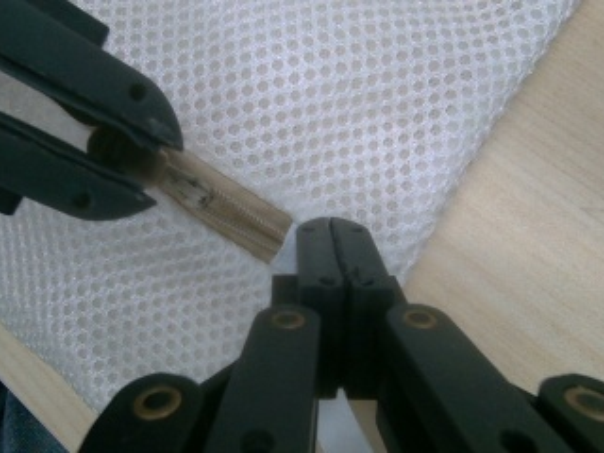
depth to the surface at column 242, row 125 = 10.9 centimeters
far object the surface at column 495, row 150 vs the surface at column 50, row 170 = the surface at column 495, row 150
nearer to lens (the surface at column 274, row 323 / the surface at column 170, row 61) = the surface at column 274, row 323
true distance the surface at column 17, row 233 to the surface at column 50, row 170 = 6.5 centimeters
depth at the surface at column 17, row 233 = 10.9 centimeters
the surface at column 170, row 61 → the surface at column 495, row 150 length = 9.1 centimeters
